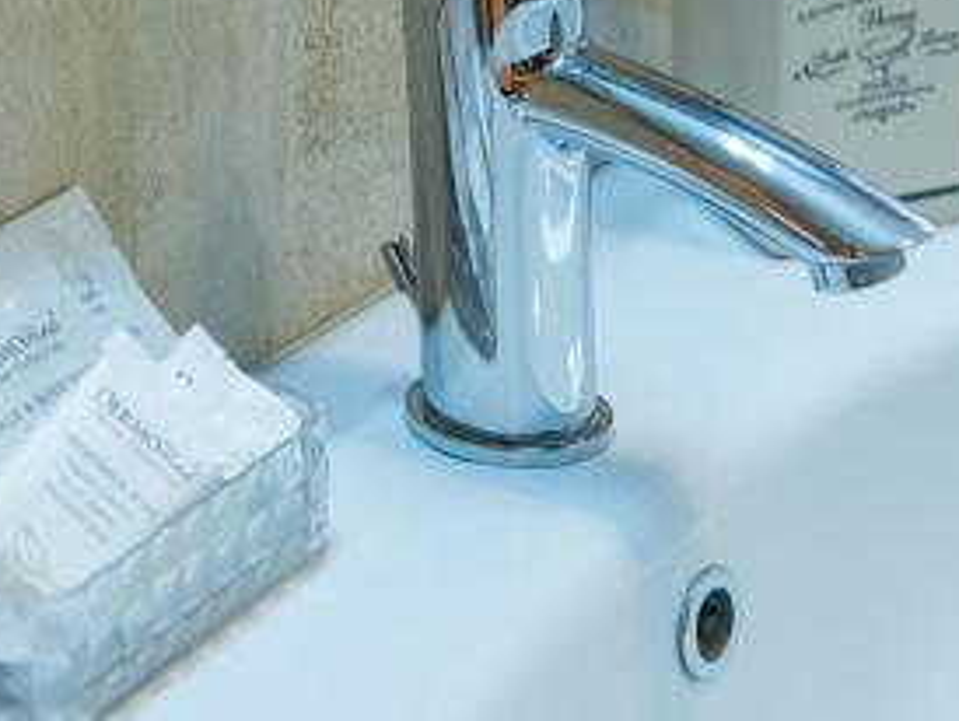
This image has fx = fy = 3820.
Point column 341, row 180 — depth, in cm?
101.4 cm.
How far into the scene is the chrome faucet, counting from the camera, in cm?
92.4 cm.
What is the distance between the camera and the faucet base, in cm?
95.1 cm.
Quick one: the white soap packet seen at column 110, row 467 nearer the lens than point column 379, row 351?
Yes.
